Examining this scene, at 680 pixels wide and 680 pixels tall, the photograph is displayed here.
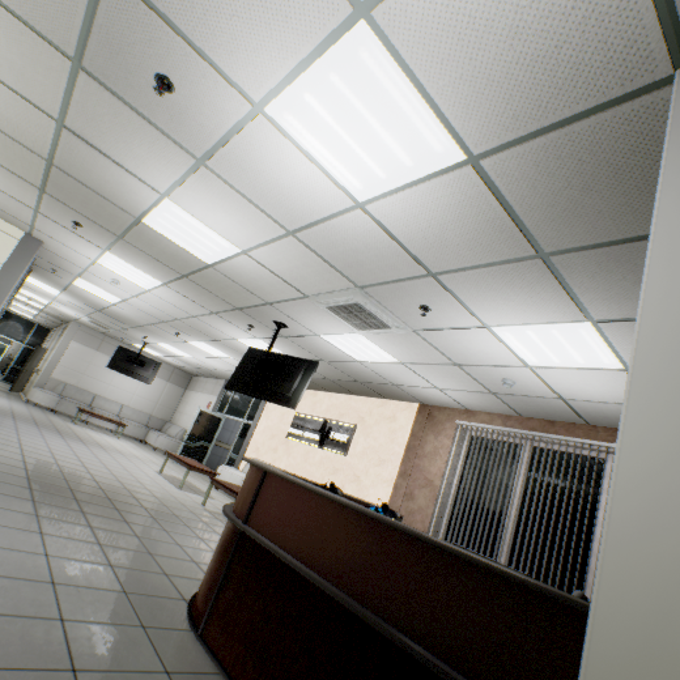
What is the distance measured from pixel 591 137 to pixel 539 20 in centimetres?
66

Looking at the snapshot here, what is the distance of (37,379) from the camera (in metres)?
15.0

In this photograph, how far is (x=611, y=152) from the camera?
86.3 inches

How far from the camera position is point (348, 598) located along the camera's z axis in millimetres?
2097

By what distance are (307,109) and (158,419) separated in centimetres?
1716

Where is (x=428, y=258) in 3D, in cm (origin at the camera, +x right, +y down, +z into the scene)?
(76, -71, 365)

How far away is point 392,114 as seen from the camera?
8.01 feet

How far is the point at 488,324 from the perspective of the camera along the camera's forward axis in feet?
14.4

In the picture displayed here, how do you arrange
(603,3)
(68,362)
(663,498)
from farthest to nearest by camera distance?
(68,362), (603,3), (663,498)

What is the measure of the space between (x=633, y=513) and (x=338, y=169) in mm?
2654

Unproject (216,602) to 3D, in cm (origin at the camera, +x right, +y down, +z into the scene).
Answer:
(-85, 181, 284)

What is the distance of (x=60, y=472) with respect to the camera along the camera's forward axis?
239 inches

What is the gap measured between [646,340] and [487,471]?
6285mm

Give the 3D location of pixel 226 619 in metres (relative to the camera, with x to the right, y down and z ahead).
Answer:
(-0.74, 1.82, 2.69)

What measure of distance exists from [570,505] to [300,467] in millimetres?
6195

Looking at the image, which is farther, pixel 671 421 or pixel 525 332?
pixel 525 332

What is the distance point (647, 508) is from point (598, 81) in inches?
71.4

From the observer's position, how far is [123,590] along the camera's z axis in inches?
122

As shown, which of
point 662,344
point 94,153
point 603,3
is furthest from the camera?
point 94,153

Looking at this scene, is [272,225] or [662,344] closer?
[662,344]

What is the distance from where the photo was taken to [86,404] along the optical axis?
15.6 metres

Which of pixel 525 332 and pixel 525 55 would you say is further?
pixel 525 332

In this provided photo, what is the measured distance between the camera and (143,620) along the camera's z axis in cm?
277
